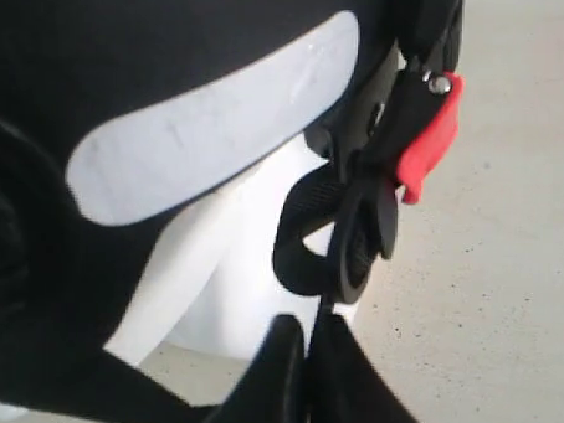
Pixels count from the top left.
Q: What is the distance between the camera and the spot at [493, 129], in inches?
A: 15.7
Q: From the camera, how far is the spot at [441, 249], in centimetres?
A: 38.3
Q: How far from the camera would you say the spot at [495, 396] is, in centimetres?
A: 34.5
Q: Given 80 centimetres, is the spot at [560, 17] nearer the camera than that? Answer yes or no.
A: yes
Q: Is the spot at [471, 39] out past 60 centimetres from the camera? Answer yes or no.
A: no
